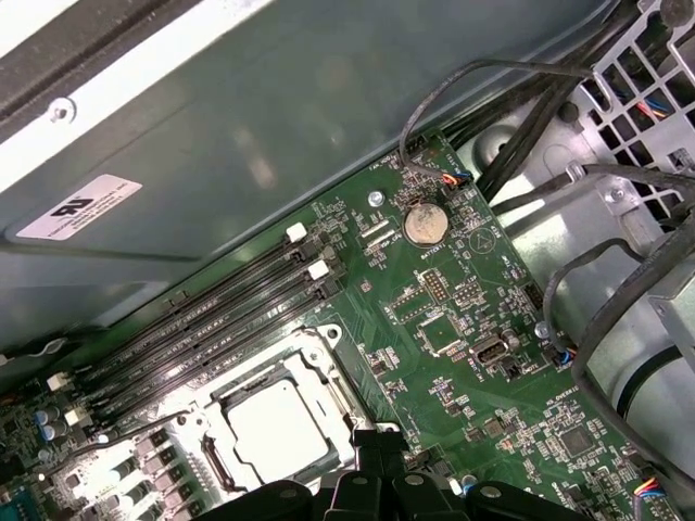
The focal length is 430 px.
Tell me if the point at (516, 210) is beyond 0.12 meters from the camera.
Yep
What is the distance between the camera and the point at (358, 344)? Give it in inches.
8.4 inches
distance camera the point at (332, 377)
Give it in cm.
20.9 centimeters
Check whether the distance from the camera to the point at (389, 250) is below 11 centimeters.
Nope
